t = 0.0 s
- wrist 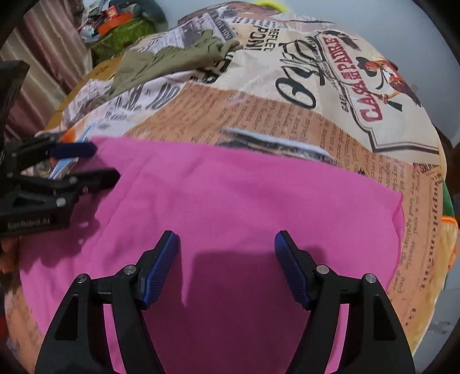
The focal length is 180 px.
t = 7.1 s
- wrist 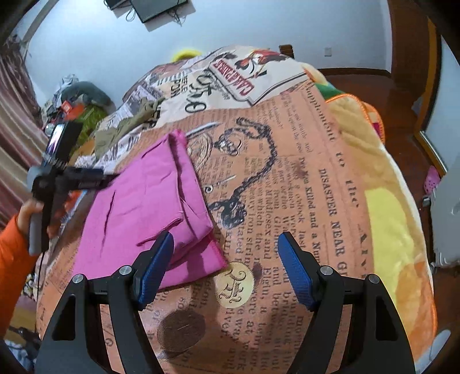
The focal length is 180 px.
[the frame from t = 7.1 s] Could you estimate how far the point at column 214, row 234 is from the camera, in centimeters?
Around 16 cm.
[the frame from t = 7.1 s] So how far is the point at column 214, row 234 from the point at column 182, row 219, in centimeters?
Roughly 4 cm.
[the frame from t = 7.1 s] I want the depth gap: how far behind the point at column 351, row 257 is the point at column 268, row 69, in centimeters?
Around 21 cm deeper.
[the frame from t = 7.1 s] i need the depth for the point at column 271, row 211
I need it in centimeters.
Approximately 17 cm.
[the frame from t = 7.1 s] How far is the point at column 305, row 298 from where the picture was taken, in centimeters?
It's about 6 cm away.
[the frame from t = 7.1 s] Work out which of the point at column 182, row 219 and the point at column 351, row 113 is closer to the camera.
The point at column 182, row 219 is closer.
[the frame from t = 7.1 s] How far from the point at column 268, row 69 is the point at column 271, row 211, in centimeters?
~35 cm
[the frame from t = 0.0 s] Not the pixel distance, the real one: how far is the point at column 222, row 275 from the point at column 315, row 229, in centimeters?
Close to 7 cm.
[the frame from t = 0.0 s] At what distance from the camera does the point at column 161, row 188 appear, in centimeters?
That's 13 cm.
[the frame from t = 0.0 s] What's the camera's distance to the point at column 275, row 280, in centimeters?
Close to 10 cm.
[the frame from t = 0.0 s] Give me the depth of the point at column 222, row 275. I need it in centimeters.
Roughly 10 cm from the viewpoint.
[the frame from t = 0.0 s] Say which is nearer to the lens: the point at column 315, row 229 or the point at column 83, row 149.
The point at column 315, row 229 is the nearer one.
